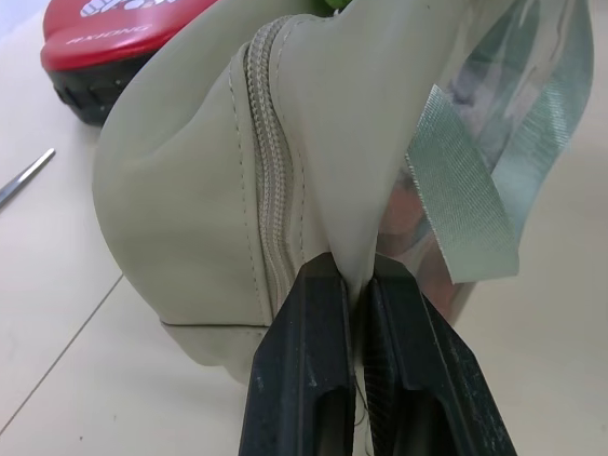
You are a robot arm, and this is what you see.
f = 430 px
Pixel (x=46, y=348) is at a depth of 239 millimetres.
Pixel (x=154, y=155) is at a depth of 113 millimetres.
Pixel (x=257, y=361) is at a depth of 66 millimetres.
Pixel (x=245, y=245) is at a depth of 114 millimetres.
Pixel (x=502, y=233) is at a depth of 113 millimetres.
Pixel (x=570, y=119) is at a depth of 183 millimetres.
